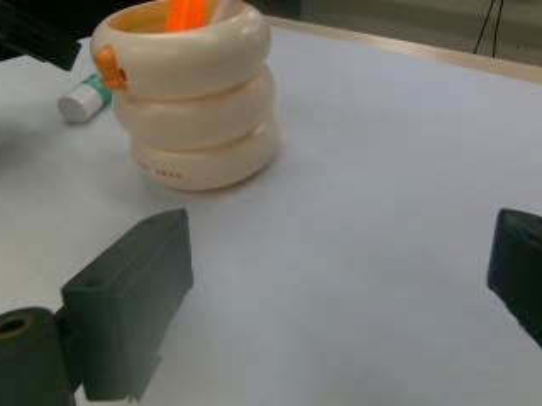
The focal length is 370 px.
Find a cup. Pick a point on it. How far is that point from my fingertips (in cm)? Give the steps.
Where the fingertips would meet: pixel (334, 230), depth ≈ 11.2 cm
Cup: pixel (188, 78), depth ≈ 18.6 cm
Ahead = object depth − fingertip depth = 18.6 − 11.2 = 7.4 cm
Right of the fingertips ≈ -6.8 cm
Down from the fingertips ≈ -7.2 cm
Straight-line distance = √(ahead² + right² + down²) = √(7.4² + (-6.8)² + (-7.2)²) = 12.4 cm
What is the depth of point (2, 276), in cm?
19.3
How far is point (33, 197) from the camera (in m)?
0.24
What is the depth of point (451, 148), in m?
0.27
